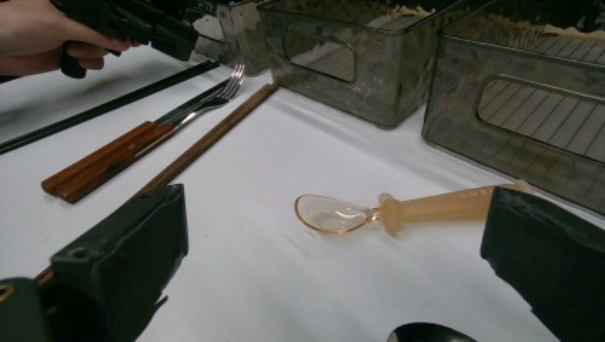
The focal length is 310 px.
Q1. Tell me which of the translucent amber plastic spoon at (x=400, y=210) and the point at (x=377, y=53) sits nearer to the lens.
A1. translucent amber plastic spoon at (x=400, y=210)

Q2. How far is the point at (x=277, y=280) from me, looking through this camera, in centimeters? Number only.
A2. 16.3

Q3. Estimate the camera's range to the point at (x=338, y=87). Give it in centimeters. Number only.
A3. 25.6

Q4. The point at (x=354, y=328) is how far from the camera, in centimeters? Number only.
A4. 14.0

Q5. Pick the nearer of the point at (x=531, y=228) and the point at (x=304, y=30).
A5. point at (x=531, y=228)

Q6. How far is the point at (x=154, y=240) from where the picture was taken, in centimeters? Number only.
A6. 6.8

